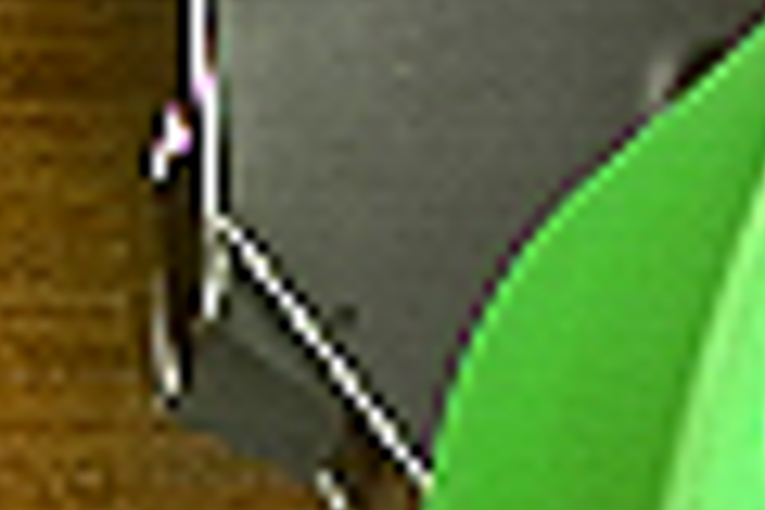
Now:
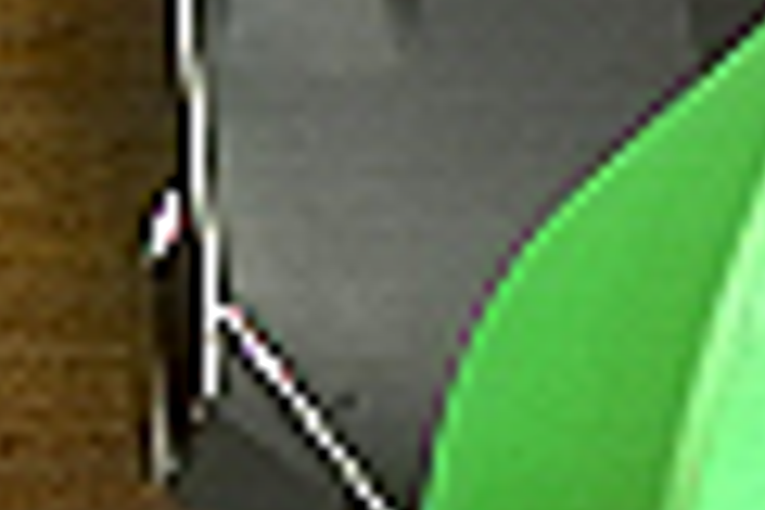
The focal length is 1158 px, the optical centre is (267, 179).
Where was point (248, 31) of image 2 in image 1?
out of view
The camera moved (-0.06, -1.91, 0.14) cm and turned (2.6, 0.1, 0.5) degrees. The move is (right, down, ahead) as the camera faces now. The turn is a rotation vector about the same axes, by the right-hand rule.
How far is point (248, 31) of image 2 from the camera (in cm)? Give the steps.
In image 1: out of view, so can't triangulate
Estimated depth ≈ 47.9 cm
